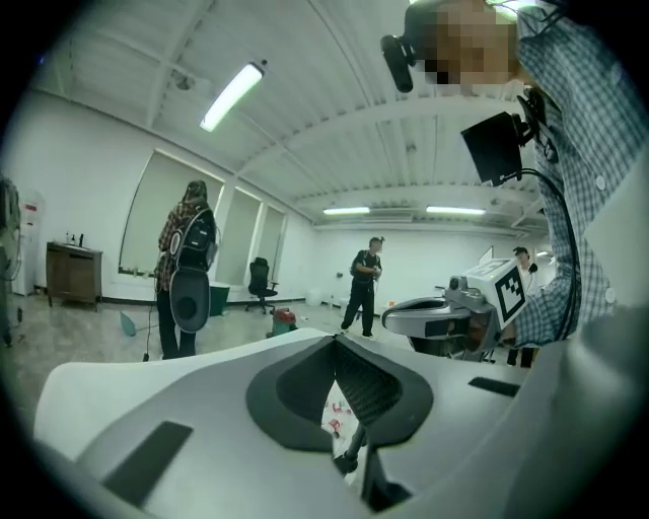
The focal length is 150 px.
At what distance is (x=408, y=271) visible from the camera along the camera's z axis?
4091 mm

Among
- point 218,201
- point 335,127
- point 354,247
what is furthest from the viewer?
point 354,247

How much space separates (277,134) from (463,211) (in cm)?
382.6

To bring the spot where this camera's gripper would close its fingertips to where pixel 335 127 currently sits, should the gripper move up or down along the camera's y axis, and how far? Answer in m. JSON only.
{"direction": "up", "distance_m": 1.819}

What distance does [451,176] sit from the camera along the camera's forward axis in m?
2.226

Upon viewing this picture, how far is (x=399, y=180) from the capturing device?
2.787m

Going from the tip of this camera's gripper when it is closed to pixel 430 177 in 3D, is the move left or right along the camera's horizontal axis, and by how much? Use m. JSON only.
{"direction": "right", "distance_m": 1.954}

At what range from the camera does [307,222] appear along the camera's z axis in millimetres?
5211

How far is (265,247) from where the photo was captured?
396.3cm

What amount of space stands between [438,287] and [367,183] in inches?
129.80

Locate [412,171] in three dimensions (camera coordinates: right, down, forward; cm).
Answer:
(156.2, -163.6, 244.0)

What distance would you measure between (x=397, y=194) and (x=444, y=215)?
1891 mm

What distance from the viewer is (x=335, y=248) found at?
206.95 inches

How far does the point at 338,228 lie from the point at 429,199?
285.3 cm

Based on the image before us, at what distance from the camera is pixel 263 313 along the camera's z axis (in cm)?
321.1

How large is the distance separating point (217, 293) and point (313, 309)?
274.2 cm

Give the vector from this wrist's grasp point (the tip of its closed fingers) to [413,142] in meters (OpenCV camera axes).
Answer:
(1.267, -1.819, 1.701)

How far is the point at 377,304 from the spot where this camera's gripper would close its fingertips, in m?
4.688

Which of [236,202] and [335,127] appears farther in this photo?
[236,202]

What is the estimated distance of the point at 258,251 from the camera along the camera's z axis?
12.435 ft

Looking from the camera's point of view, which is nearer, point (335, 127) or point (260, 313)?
point (335, 127)

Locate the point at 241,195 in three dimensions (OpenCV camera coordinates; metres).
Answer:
(-2.095, -1.536, 3.241)

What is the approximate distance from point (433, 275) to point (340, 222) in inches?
128.98

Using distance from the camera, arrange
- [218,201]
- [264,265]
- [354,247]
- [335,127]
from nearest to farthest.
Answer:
[335,127] < [218,201] < [264,265] < [354,247]

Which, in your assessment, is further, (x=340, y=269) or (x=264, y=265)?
(x=340, y=269)

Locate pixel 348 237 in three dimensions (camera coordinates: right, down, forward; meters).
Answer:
(0.652, -0.708, 5.074)

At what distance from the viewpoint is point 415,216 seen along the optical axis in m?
4.079
